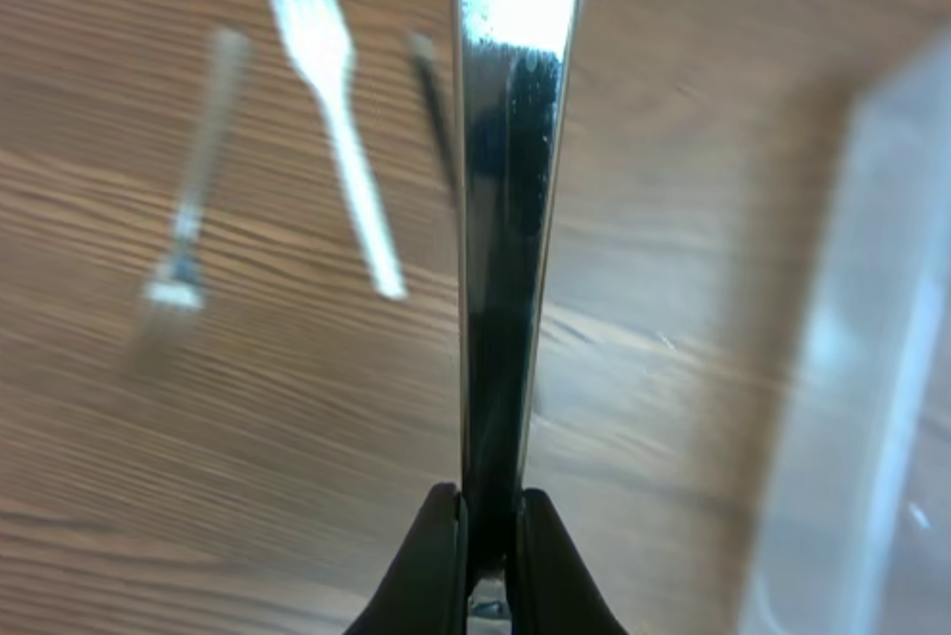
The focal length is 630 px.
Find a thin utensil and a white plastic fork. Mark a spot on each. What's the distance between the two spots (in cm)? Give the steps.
Thin utensil: pixel (175, 282), depth ~ 30.5 cm
White plastic fork: pixel (315, 39), depth ~ 31.7 cm
Gap across the image ~ 14.1 cm
Depth gap = 31.7 - 30.5 = 1.2 cm
Straight-line distance = sqrt(gap across the image**2 + depth gap**2) = sqrt(14.1**2 + 1.2**2) = 14.2 cm
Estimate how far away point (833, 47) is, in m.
0.330
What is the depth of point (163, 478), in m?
0.298
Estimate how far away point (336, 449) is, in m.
0.302
